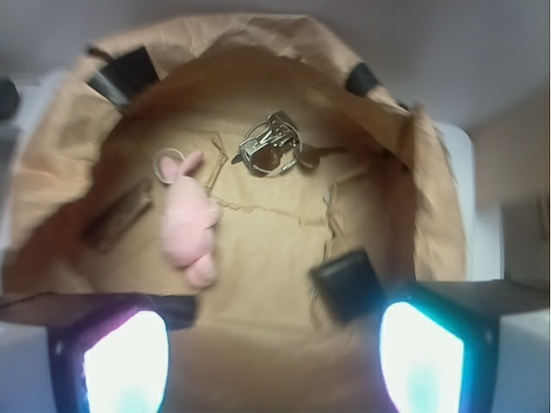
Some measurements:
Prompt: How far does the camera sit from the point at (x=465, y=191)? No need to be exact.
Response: From the viewpoint of this photo, the point at (x=465, y=191) is 254mm away.

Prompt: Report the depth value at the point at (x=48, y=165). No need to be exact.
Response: Seen from the camera, the point at (x=48, y=165) lies at a depth of 137mm.

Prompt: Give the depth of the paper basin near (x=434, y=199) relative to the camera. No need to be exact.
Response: The paper basin near (x=434, y=199) lies at roughly 144mm from the camera.

